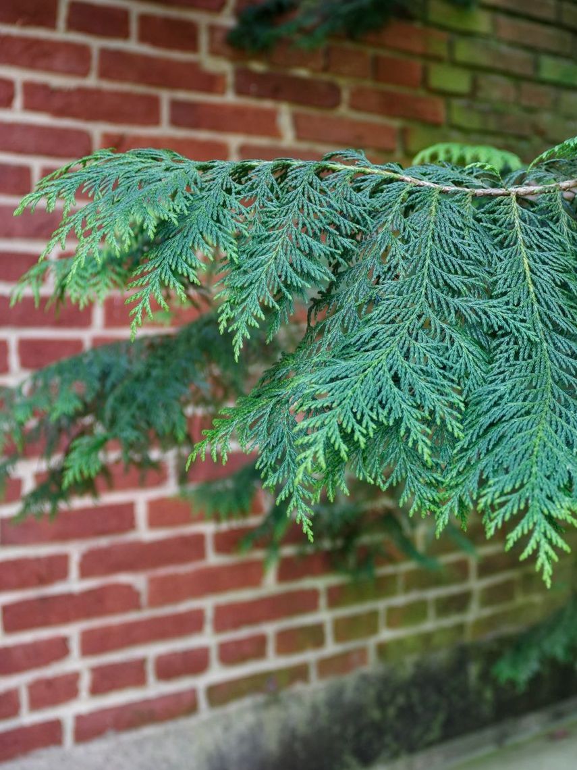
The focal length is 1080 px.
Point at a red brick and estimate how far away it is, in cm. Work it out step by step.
Pixel: (92, 103)
Edges: (23, 95), (159, 111)
Apparent size = sqrt((159 - 23)**2 + (111 - 95)**2) = 137 px
Real size ~ 19.5 cm
Distance from the camera = focal length * real size / apparent size = 1080 * 19.5 / 137 = 153.7 cm
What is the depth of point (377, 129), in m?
1.777
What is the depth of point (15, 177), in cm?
150.1
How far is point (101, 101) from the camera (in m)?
1.553
